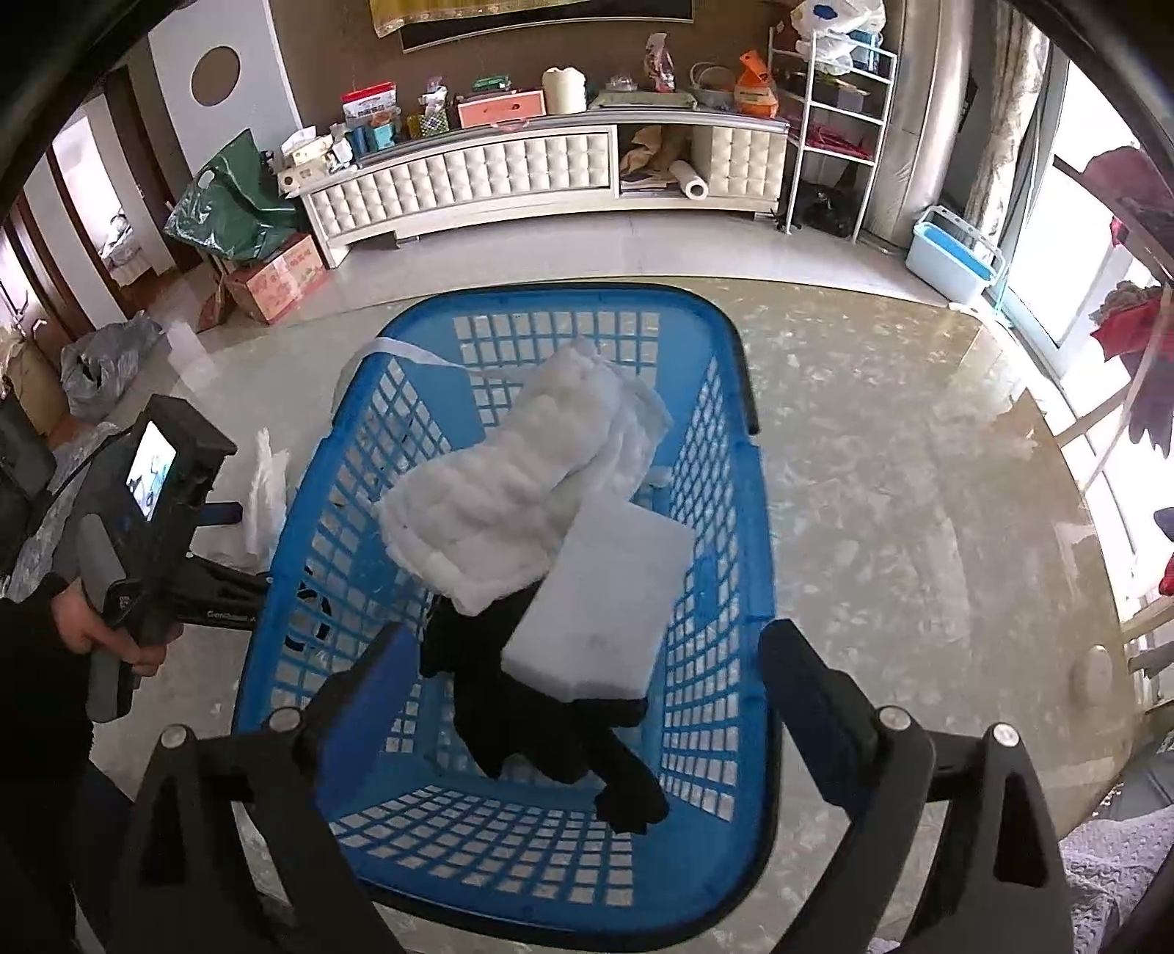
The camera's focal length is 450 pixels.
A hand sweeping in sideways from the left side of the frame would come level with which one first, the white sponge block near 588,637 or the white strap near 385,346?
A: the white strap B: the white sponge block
A

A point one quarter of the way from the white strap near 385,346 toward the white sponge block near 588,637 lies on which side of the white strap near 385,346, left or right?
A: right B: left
A

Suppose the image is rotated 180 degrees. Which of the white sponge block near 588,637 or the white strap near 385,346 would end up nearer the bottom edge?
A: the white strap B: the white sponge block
A

